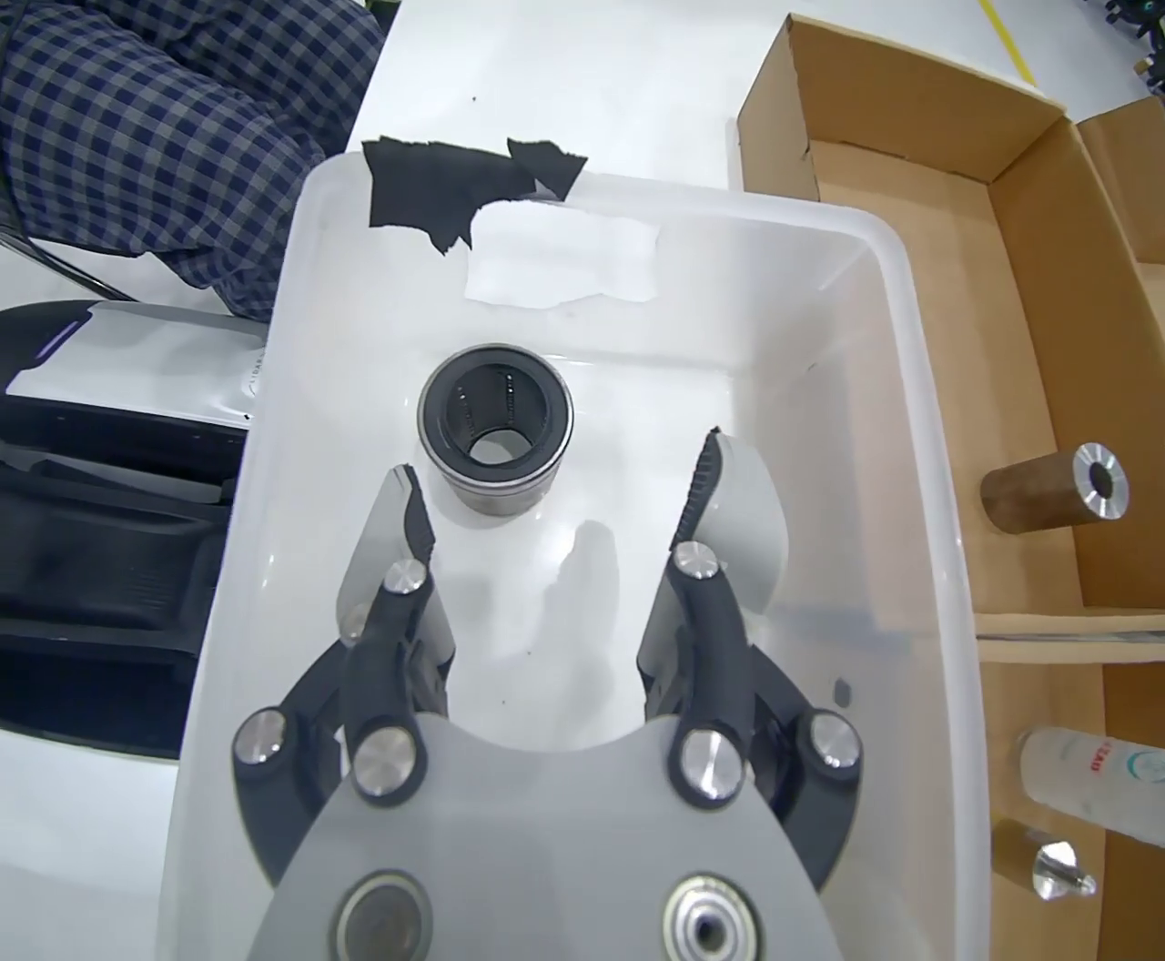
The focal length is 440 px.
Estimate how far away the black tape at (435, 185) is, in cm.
14.1
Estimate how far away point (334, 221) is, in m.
0.133
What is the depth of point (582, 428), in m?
0.219
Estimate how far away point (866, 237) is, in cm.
14.0
